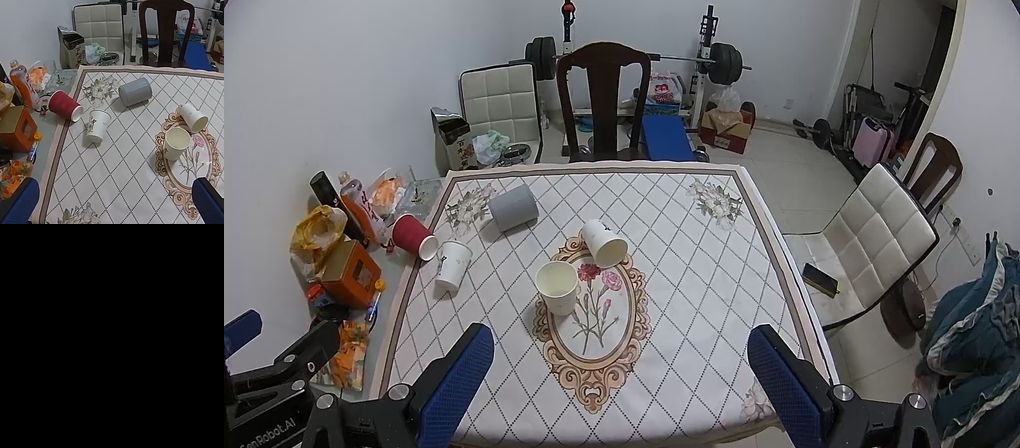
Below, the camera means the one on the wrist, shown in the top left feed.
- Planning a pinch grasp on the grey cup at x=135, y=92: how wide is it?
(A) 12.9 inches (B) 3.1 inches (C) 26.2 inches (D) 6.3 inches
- B
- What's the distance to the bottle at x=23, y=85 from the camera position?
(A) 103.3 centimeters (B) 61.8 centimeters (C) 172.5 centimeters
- B
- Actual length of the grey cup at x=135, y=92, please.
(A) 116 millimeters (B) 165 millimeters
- A
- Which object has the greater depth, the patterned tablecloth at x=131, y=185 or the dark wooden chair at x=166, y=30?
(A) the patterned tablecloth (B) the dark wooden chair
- B
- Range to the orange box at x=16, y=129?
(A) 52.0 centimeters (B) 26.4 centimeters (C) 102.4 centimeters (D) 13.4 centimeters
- A
